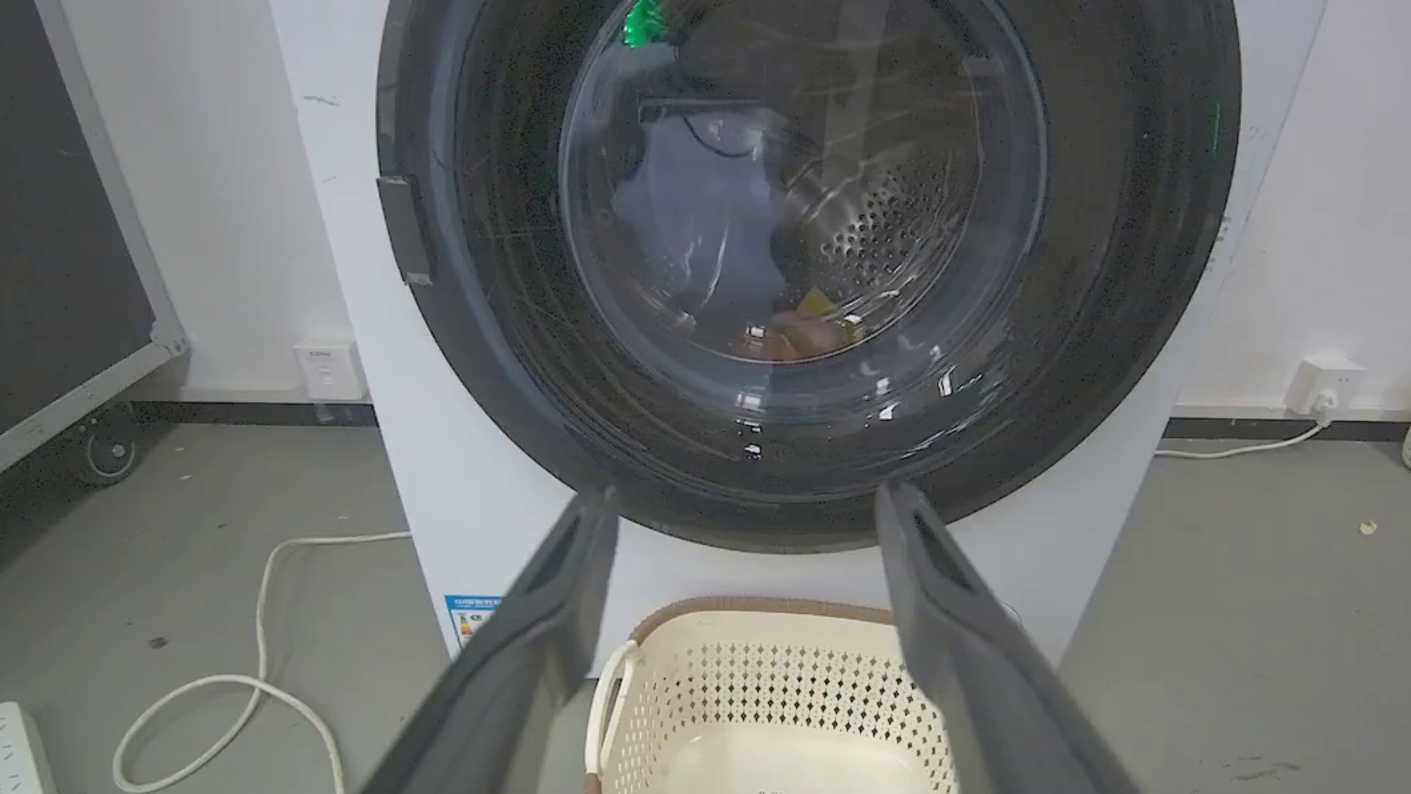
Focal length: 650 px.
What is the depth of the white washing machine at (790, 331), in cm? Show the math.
Physical size ≈ 61.4 cm
Edge pixels: (356, 331), (1206, 331)
Size in pixels = 1206 − 356 = 850 px
Distance from the camera = focal length × physical size ÷ size in pixels = 650 × 61.4 ÷ 850 = 47.0 cm
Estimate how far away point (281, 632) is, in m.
0.739
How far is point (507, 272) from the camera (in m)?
0.417
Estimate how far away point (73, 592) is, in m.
0.784
